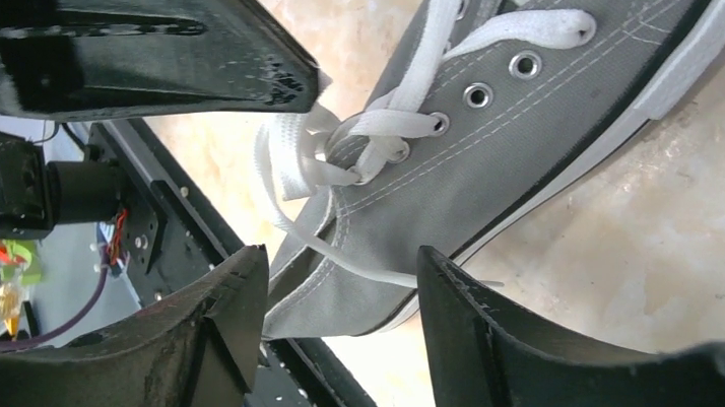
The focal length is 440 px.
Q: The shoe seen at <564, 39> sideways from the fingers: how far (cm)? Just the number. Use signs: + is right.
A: 6.2
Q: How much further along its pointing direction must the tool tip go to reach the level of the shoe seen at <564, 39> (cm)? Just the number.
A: 2.8
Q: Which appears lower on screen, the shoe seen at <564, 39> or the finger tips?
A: the finger tips
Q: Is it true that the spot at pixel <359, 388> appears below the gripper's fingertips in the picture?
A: yes
